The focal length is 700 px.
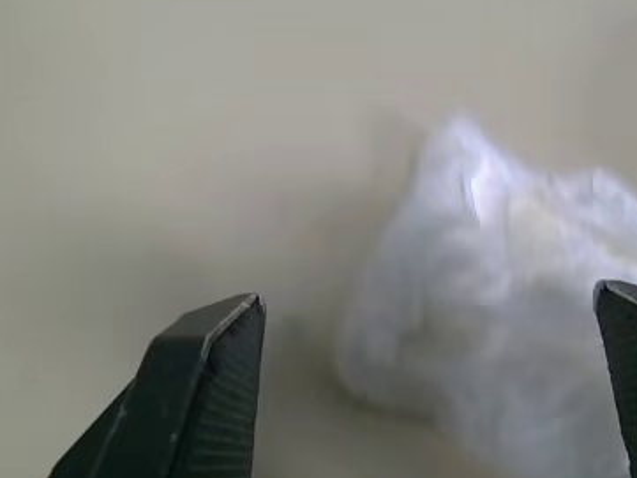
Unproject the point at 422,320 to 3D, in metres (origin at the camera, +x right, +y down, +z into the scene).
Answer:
(0.019, 0.015, 0.123)

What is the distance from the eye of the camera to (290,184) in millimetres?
151

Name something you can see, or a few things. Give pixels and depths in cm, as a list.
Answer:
- crumpled white wad [509,304]: 12.1 cm

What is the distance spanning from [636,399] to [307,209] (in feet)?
0.261

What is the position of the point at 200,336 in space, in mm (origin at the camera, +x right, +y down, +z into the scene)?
(-13, 11, 78)

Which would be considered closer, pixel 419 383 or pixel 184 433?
pixel 184 433

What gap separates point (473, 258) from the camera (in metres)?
0.125

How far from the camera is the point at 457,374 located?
118mm

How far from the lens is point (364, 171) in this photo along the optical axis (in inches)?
6.20

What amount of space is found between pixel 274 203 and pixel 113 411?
0.083 m

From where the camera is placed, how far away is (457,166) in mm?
138

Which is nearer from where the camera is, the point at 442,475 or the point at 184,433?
the point at 184,433

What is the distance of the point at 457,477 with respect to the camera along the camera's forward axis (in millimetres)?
109

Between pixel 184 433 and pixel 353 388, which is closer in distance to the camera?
pixel 184 433

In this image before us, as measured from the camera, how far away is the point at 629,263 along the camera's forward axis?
0.418 feet

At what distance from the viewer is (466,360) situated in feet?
0.390

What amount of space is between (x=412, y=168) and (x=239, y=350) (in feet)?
0.284

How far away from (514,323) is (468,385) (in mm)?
14
